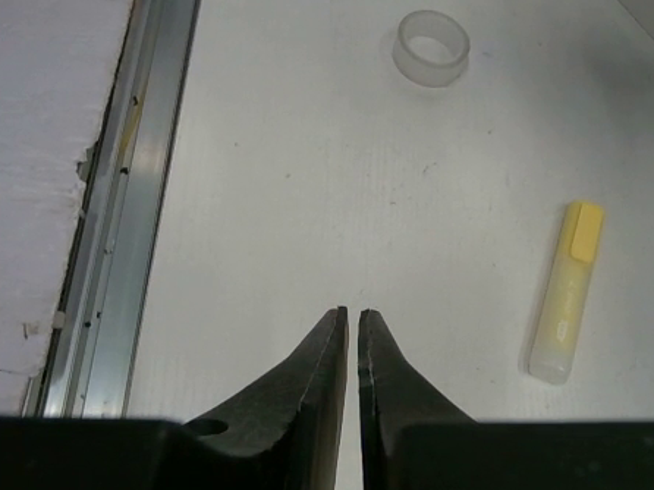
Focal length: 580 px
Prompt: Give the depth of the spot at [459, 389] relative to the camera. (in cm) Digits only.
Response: 30.8

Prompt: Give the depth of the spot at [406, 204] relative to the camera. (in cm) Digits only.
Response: 35.2

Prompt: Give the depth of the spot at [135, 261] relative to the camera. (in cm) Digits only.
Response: 32.9

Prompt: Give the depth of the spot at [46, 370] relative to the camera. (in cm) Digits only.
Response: 30.0

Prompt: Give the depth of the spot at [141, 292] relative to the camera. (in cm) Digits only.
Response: 32.1

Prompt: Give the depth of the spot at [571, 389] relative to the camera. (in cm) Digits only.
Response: 31.2

